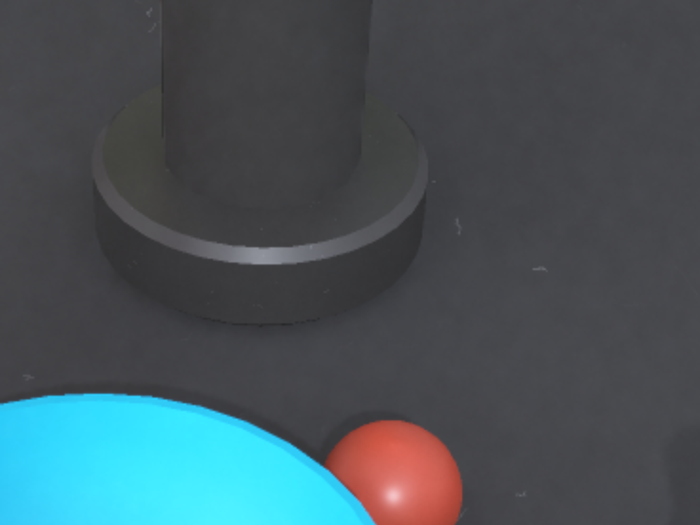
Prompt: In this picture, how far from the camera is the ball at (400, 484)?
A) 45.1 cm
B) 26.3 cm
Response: A)

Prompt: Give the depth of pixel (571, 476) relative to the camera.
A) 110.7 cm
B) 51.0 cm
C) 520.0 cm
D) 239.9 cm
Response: B)

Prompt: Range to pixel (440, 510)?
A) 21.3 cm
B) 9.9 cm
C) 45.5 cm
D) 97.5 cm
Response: C)

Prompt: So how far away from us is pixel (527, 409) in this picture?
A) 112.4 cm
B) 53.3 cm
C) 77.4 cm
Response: B)

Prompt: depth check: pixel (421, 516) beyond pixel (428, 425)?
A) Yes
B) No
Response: B)

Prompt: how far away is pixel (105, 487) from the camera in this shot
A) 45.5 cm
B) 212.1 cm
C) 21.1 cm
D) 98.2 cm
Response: A)

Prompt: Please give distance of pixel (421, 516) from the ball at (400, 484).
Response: 1.1 cm

